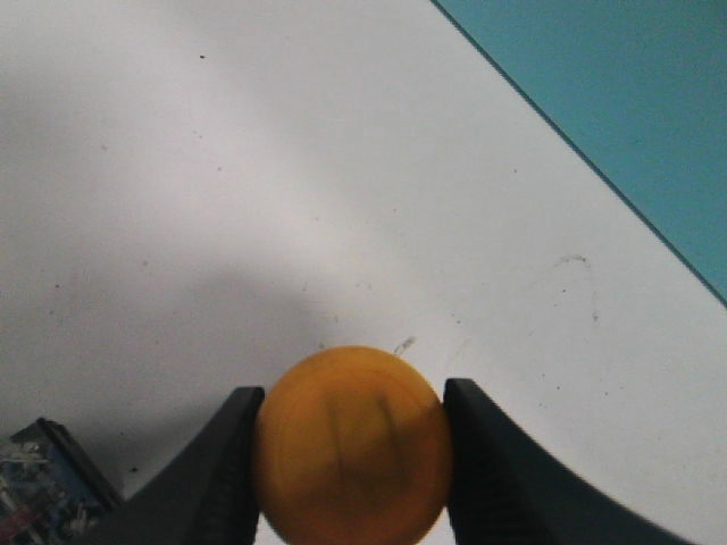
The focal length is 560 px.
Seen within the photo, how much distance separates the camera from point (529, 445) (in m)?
0.079

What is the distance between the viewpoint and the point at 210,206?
19.6cm

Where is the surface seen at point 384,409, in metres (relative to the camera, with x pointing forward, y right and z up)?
(0.092, 0.003, -0.027)

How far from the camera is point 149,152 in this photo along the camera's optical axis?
19.5cm

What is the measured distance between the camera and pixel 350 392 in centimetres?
9.2

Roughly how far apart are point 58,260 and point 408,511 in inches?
5.67

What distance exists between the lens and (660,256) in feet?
0.759

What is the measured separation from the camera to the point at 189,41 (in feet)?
0.684

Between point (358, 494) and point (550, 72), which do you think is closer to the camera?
point (358, 494)

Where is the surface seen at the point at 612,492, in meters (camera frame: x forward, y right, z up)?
(0.202, 0.090, -0.088)

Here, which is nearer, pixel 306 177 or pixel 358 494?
pixel 358 494

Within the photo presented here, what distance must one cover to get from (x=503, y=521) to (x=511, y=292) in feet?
0.475

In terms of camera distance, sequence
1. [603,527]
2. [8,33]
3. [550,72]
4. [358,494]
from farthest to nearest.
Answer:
[550,72] > [8,33] > [358,494] > [603,527]

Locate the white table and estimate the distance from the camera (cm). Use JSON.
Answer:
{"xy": [226, 170], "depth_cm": 20.0}

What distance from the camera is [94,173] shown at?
0.622ft

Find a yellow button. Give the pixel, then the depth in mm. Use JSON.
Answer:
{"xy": [351, 445], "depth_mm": 88}

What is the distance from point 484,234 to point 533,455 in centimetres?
14.5

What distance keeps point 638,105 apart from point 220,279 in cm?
16.9

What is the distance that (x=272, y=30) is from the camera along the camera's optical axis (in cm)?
21.7
